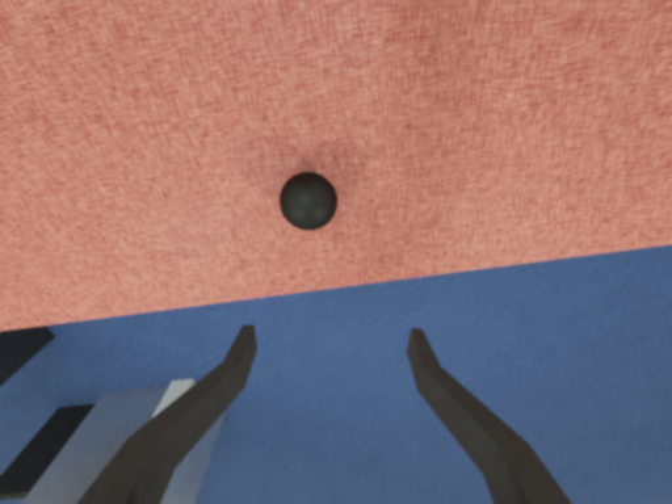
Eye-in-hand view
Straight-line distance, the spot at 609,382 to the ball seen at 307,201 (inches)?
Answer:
80.7
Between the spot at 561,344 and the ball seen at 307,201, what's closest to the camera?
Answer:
ball seen at 307,201
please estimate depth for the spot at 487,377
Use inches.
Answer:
59.1
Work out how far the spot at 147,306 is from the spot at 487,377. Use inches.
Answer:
63.5
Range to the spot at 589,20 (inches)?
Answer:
10.7
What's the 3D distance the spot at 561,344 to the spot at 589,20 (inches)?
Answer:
60.2
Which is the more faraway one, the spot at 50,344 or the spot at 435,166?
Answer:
spot at 50,344
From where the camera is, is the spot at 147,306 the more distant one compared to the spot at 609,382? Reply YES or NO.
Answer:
NO.
